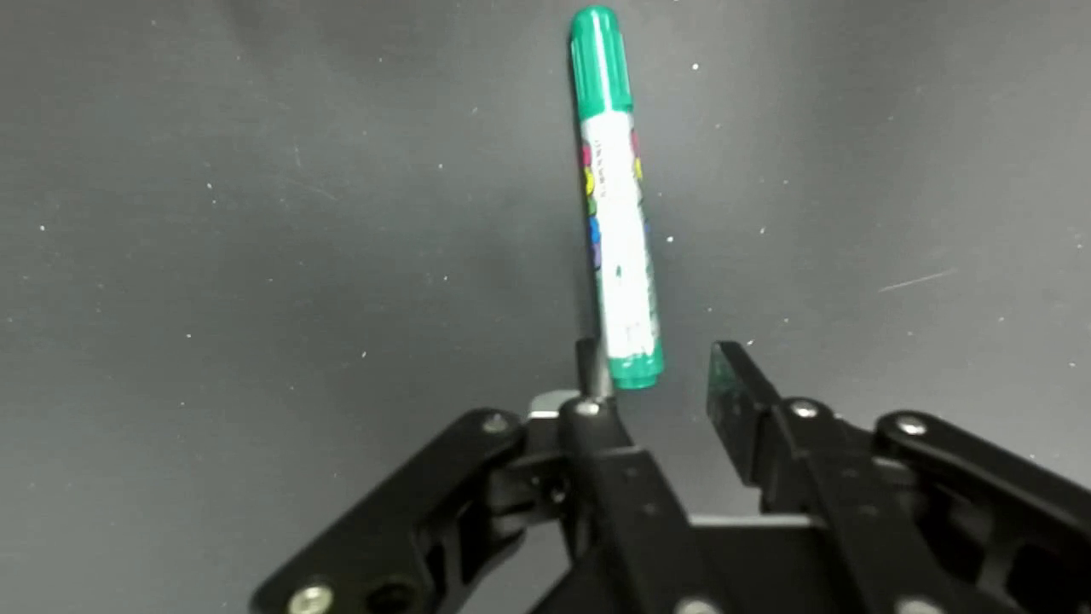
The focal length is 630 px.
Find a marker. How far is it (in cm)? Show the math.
Position in the image: (611, 171)
Edges: (587, 200), (640, 194)
Span in pixels = √((640 - 587)² + (200 - 194)²) = 53 px
Real span ≈ 1.7 cm
Distance = focal length × real span / span in pixels = 630 × 1.7 / 53 = 20.2 cm
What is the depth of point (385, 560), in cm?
8.6
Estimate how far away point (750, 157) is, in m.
0.210
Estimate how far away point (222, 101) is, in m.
0.217
